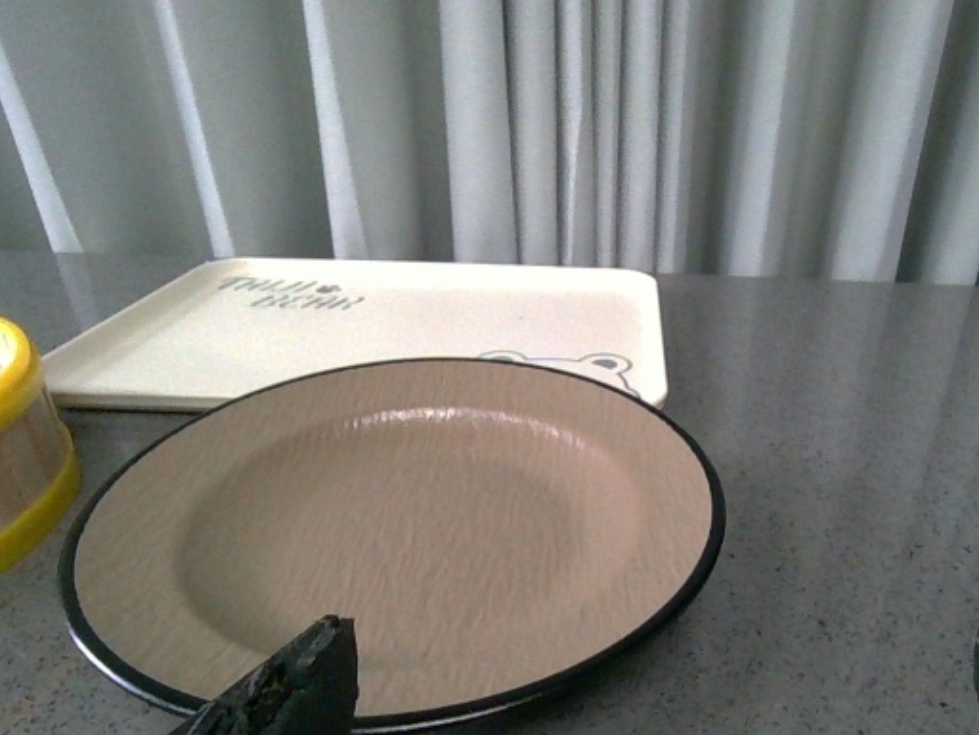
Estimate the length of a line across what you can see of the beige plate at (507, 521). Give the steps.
Real size ≈ 21.1 cm
Edge pixels: (67, 601), (720, 492)
Size in the image = √((720 - 67)² + (601 - 492)²) = 662 px
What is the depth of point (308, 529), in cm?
30.2
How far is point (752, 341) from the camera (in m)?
0.558
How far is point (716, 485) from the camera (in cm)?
28.6
